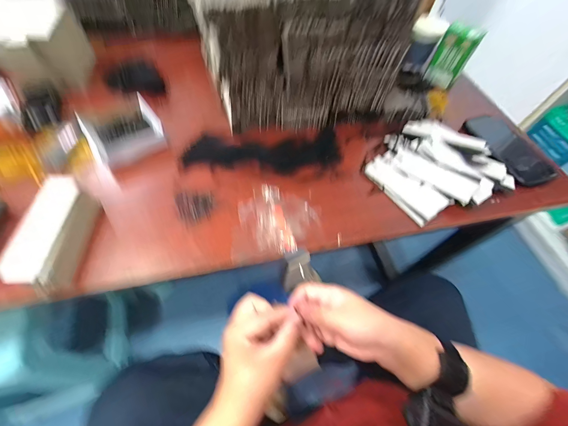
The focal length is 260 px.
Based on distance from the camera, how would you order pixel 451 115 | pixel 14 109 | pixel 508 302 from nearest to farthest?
pixel 14 109, pixel 451 115, pixel 508 302

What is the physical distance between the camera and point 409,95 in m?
0.517

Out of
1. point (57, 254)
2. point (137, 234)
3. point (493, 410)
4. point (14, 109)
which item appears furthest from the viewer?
point (14, 109)

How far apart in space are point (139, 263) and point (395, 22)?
48.6 cm

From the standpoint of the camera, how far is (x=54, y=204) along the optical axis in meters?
0.316

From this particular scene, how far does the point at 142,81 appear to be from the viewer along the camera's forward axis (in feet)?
1.687

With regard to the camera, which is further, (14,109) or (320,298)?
(14,109)

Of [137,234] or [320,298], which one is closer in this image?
[320,298]

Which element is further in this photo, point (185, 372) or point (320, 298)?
point (185, 372)

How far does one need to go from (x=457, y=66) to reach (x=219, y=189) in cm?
58.8

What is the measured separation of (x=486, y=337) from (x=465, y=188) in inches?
67.39

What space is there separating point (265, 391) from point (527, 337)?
1.859 m

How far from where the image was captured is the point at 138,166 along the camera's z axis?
0.428 metres

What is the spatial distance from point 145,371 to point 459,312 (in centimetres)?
54.9

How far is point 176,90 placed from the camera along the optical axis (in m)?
0.530

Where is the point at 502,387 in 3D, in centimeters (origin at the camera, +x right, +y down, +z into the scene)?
(23.4, 18.8, 27.5)

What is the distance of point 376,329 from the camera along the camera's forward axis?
28.4 cm

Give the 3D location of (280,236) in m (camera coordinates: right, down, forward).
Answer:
(-0.006, 0.034, 0.366)

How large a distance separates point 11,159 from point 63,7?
0.301 metres

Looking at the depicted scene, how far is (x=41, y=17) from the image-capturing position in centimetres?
44.9

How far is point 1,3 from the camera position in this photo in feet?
1.422

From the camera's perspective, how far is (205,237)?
0.363m

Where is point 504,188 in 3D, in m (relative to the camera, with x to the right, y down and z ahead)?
(0.372, -0.041, 0.433)
